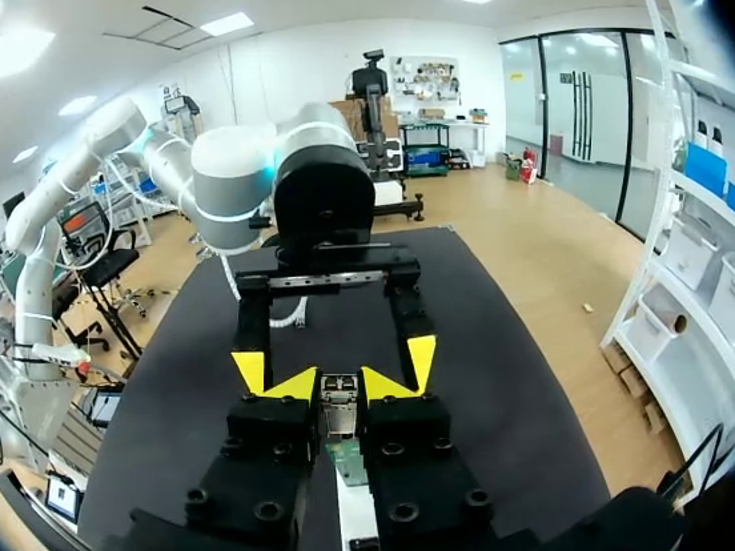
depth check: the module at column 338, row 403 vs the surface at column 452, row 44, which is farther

The surface at column 452, row 44

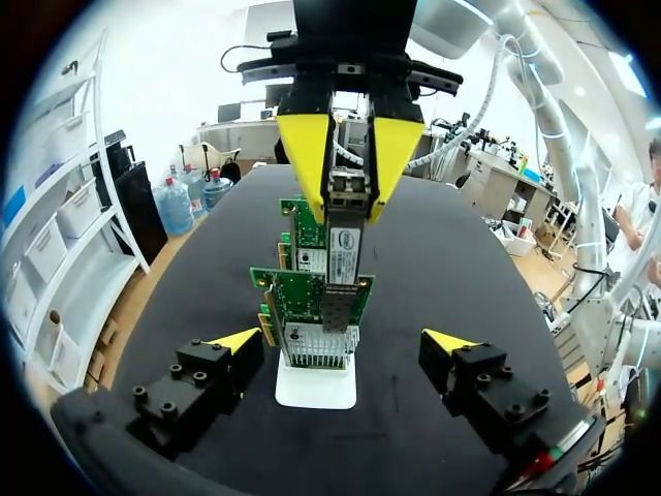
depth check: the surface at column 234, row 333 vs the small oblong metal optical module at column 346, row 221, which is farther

The surface at column 234, row 333

